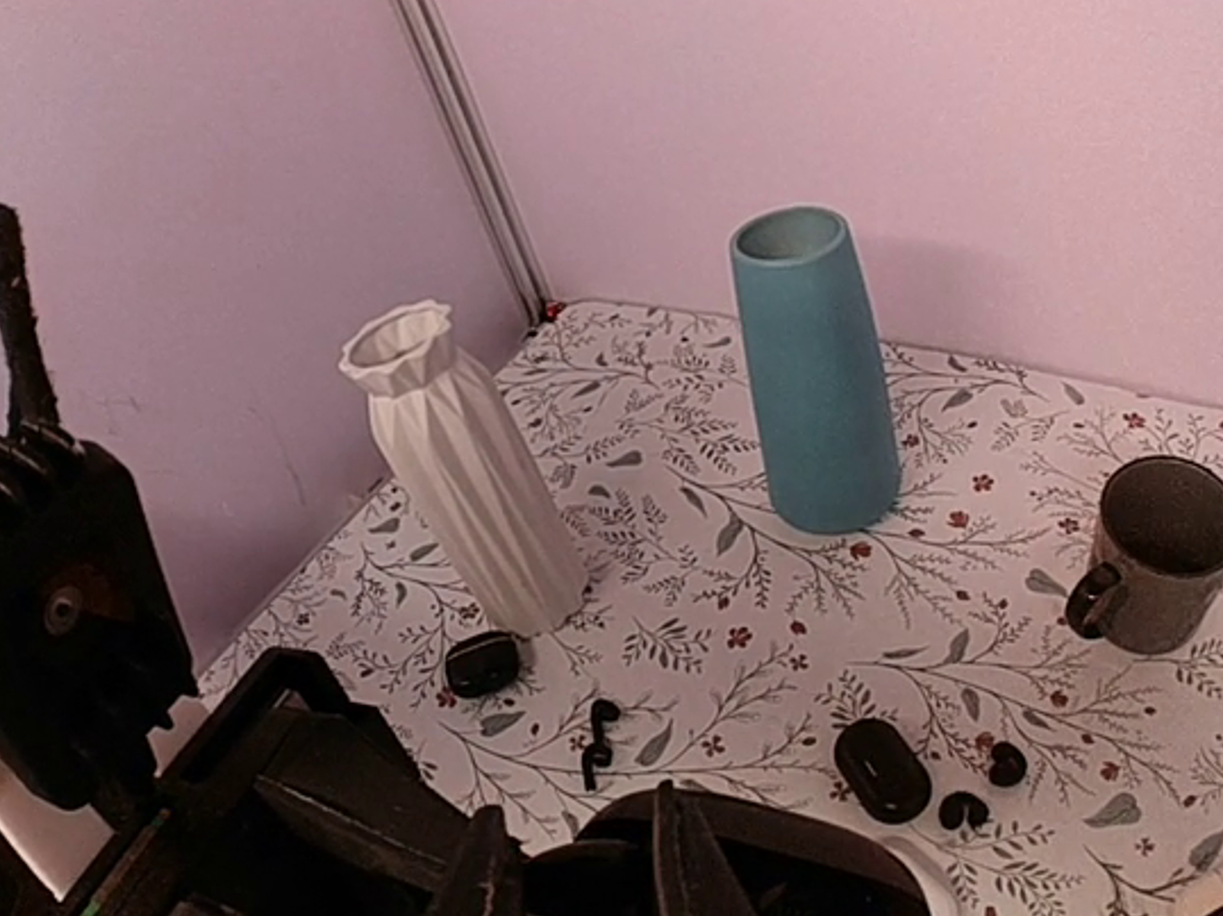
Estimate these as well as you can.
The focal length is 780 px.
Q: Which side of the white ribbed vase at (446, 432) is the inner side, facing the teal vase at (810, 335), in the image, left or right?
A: right
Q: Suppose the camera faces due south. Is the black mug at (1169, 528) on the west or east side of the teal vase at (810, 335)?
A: west
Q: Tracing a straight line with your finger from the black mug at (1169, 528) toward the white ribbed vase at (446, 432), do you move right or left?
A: left
